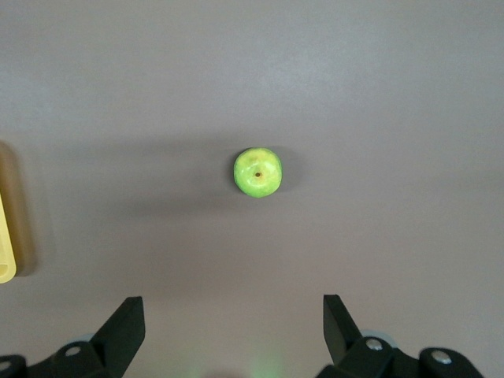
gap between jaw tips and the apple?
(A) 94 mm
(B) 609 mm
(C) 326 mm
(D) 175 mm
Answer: C
